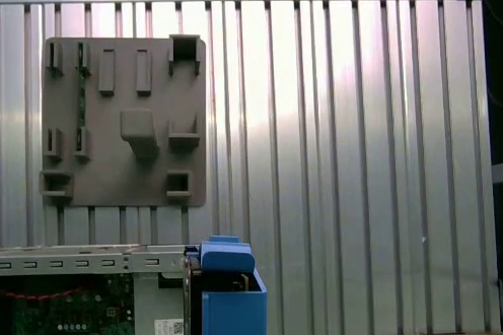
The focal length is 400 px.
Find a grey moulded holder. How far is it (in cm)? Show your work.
Pixel: (122, 161)
Opposite edges: (123, 39), (123, 205)
Span in the image = 205 − 39 = 166 px
Physical span ≈ 21.4 cm
Distance = focal length × physical span ÷ span in the image = 400 × 21.4 ÷ 166 = 51.6 cm
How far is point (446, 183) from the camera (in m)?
0.53
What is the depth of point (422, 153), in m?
0.53
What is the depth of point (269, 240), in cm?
52.2
